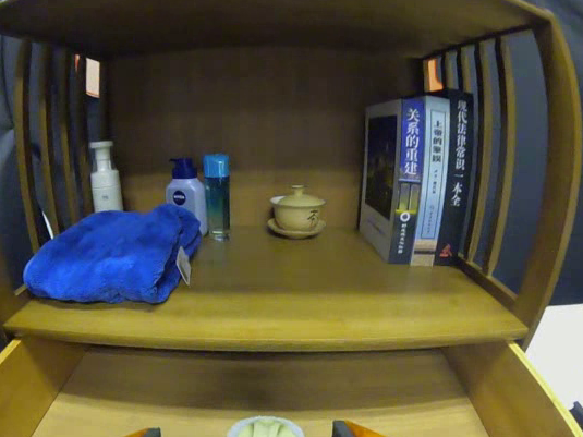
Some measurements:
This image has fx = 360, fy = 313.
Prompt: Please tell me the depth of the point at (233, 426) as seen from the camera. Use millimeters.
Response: Close to 279 mm.

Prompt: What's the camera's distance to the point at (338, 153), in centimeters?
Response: Approximately 61.9 cm.

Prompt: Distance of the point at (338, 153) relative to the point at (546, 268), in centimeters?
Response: It comes to 41.5 cm.

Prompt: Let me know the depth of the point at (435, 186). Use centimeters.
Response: 44.1 cm from the camera.

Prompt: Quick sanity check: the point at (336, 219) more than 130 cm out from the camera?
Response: no

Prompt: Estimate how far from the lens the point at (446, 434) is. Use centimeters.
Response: The point at (446, 434) sits about 28.6 cm away.

